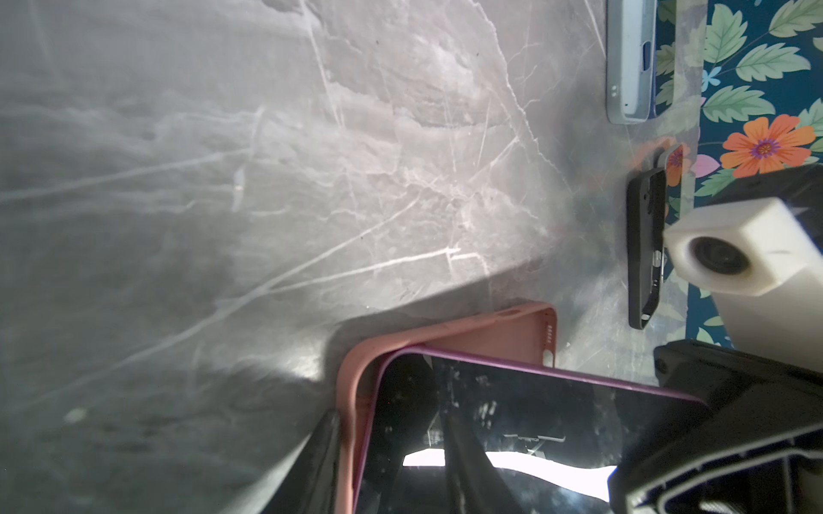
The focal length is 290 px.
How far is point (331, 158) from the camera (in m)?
0.095
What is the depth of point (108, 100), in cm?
6.4
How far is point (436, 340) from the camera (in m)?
0.128
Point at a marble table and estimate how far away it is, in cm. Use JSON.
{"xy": [223, 200], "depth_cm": 7.8}
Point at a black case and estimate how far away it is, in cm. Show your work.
Position in the image: (643, 267)
Endpoints: (640, 329), (647, 170)
Size in pixels = √((647 - 640)² + (329 - 170)²) = 159 px
True size ≈ 15.8 cm
Distance from the camera = focal length × true size / size in pixels = 290 × 15.8 / 159 = 28.8 cm
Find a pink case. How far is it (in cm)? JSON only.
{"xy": [481, 329], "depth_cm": 14.8}
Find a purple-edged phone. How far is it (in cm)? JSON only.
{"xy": [512, 413], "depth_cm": 11.7}
